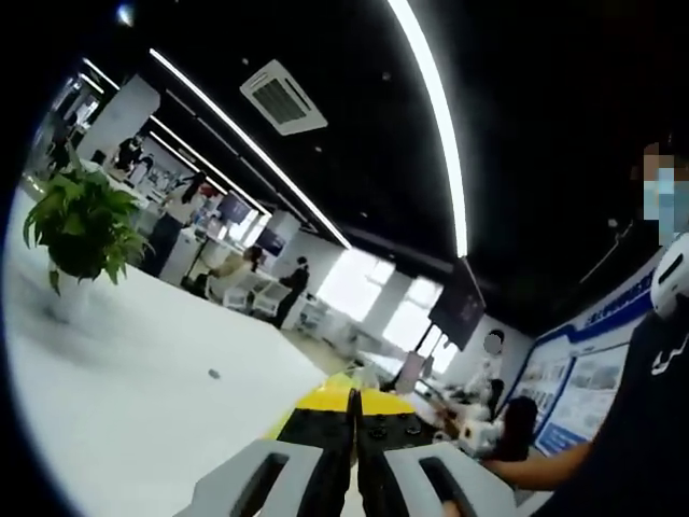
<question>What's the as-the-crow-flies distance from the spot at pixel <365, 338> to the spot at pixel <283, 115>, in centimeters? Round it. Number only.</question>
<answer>403</answer>
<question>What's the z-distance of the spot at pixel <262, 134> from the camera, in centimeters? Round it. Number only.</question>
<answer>298</answer>
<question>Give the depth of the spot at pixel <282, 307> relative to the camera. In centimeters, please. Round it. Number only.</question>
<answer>339</answer>
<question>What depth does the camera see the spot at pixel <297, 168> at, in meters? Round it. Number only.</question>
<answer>3.66</answer>
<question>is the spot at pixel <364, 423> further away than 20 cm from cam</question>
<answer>no</answer>
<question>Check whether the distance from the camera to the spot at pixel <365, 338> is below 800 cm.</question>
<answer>yes</answer>
